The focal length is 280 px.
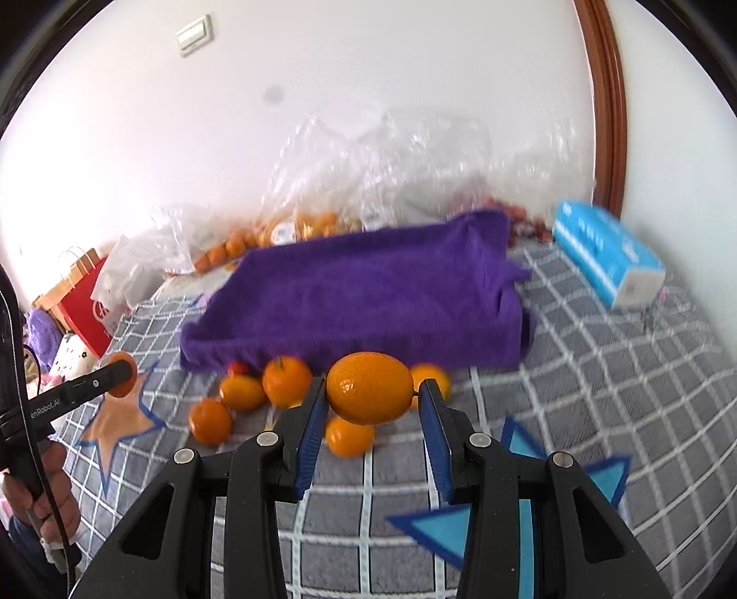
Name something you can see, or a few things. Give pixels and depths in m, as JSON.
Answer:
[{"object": "blue tissue pack", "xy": [608, 257], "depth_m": 0.221}]

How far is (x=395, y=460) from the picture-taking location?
0.174 meters

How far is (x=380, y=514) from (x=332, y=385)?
0.346 ft

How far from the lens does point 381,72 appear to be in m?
0.362

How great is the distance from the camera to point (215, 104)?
392 mm

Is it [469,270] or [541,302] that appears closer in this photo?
[541,302]

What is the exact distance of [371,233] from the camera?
0.381 meters

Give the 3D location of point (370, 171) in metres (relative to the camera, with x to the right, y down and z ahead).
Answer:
(-0.006, -0.223, 0.406)

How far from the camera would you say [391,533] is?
131mm

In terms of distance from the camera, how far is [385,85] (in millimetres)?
378

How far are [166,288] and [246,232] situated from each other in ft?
0.683

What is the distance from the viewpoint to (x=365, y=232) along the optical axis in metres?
0.382

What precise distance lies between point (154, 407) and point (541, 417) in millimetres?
373

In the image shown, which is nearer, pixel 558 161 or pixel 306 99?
pixel 558 161

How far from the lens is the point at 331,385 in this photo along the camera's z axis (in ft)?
0.344

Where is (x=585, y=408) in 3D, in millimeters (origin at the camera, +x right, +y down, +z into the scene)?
(155, 69, 156)

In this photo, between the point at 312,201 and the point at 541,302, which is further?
the point at 312,201

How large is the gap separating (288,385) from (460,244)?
0.265 meters
